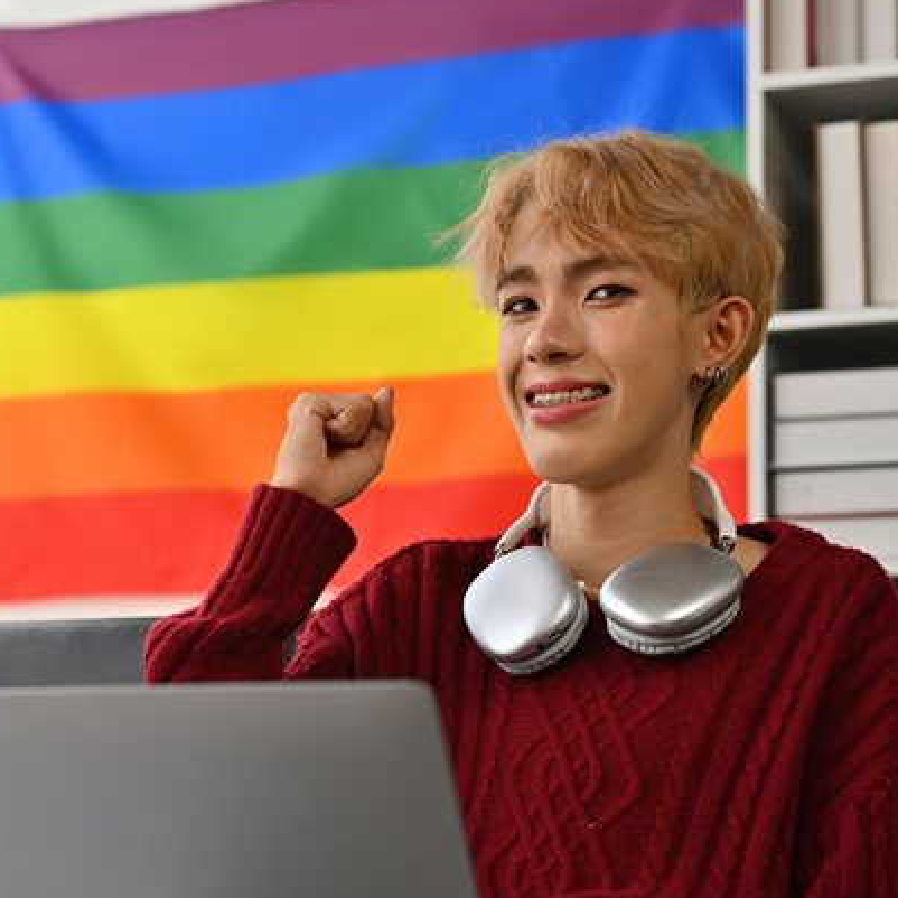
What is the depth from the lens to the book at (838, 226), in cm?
219.3
